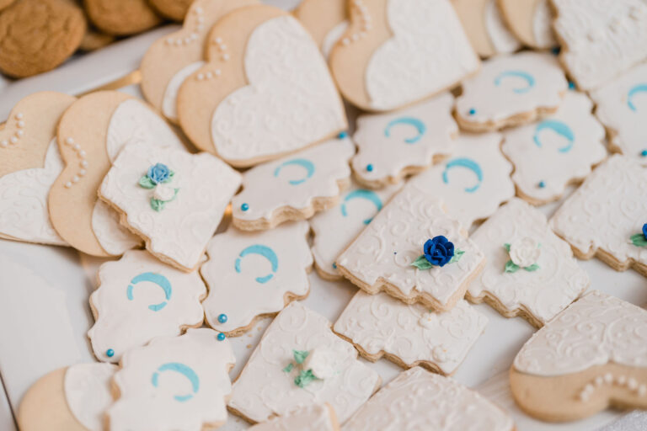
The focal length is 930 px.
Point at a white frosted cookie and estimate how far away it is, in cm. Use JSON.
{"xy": [301, 369], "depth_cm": 46.7}
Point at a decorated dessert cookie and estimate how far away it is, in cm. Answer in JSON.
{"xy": [259, 89], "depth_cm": 52.5}
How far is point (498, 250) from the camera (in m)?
0.50
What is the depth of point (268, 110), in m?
0.53
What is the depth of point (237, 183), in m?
0.52
